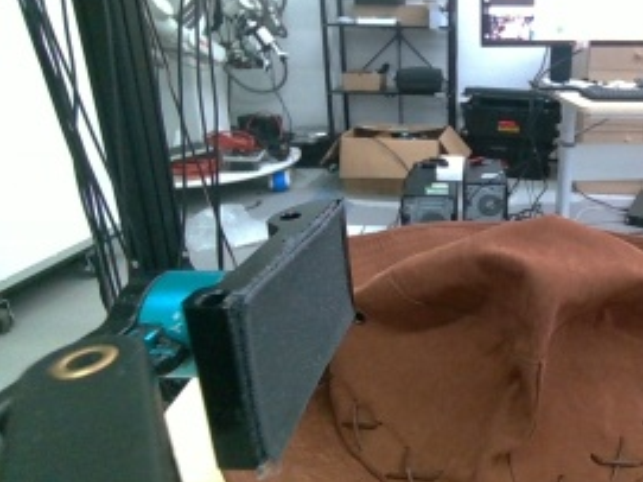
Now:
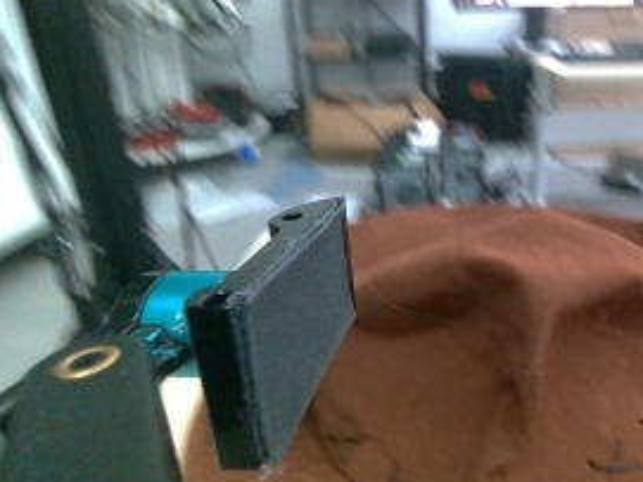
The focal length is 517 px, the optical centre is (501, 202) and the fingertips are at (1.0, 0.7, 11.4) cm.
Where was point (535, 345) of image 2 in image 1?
[540, 334]
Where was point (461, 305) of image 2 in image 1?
[472, 299]
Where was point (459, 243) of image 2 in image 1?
[472, 241]
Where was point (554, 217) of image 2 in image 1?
[564, 222]
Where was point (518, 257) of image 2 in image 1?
[527, 254]
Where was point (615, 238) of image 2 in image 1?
[621, 242]
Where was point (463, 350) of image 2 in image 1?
[474, 343]
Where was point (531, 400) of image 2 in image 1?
[536, 388]
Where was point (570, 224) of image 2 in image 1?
[578, 228]
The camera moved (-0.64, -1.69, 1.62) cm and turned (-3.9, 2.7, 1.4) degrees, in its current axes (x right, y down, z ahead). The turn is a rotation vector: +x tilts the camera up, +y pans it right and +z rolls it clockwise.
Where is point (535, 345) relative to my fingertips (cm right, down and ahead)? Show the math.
In image 1: (540, 334)
Lens distortion: small
Without the rotation = (540, 334) rotated by (3.9, -2.7, -1.4) degrees = (518, 296)
Disparity in y = 296 - 345 = -49 px
Pixels from centre = 296 - 202 = 94 px
Depth = (focal length · move down - pixels from centre · move ahead) / disparity = (517 · (-1.69) - 94 · 1.62) / (-49) = (-873.73 - 152.28) / (-49) = -1026.01 / (-49) = 20.9 cm
Right of the camera = (x - centre x) · depth / focal length = (535 - 501) · 20.9 / 517 = 1.4 cm
Down from the camera = (y - centre y) · depth / focal length = (345 - 202) · 20.9 / 517 = 5.8 cm
From the fingertips = (right, down, depth) - fingertips = (1.4, 5.8, 20.9) - (1.0, 0.7, 11.4) = (0.4, 5.1, 9.5) cm
Would closing now pinch that exact spot? no
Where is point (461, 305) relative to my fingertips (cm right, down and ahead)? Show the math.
In image 1: (472, 299)
Lens distortion: small
Without the rotation = (472, 299) rotated by (3.9, -2.7, -1.4) degrees = (450, 264)
Disparity in y = 264 - 305 = -41 px
Pixels from centre = 264 - 202 = 62 px
Depth = (focal length · move down - pixels from centre · move ahead) / disparity = (517 · (-1.69) - 62 · 1.62) / (-41) = (-873.73 - 100.44) / (-41) = -974.17 / (-41) = 23.8 cm
Right of the camera = (x - centre x) · depth / focal length = (461 - 501) · 23.8 / 517 = -1.8 cm
Down from the camera = (y - centre y) · depth / focal length = (305 - 202) · 23.8 / 517 = 4.7 cm
From the fingertips = (right, down, depth) - fingertips = (-1.8, 4.7, 23.8) - (1.0, 0.7, 11.4) = (-2.8, 4.0, 12.4) cm
Would closing now pinch that exact spot? no
